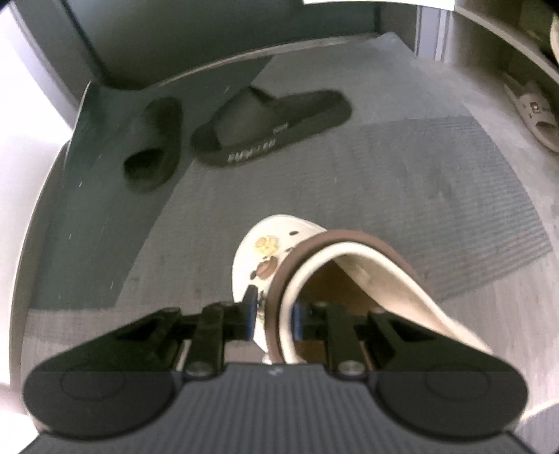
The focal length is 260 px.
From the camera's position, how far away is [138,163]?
0.421 metres

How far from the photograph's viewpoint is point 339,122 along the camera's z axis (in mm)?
394

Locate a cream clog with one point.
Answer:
[279,258]

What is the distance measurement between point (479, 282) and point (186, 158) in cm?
48.1

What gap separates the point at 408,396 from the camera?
0.047 m

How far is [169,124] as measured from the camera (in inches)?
17.34

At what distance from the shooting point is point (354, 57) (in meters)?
0.499

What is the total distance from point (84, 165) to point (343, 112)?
23.38 inches

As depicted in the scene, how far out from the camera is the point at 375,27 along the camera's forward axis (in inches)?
21.22

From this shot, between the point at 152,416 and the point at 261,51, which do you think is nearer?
the point at 152,416

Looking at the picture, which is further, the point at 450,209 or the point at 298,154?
the point at 298,154

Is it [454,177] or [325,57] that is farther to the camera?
[325,57]

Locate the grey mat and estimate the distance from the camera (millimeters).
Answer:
(436, 182), 324 millimeters

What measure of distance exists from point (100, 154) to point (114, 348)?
61.7 centimetres

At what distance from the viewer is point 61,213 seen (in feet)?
1.421

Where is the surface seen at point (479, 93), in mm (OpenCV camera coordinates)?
(454, -326, 405)

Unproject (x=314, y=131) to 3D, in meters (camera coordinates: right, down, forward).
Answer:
(0.051, -0.164, 0.388)

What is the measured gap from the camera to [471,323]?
0.235 metres

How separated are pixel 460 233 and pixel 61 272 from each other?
0.660 meters
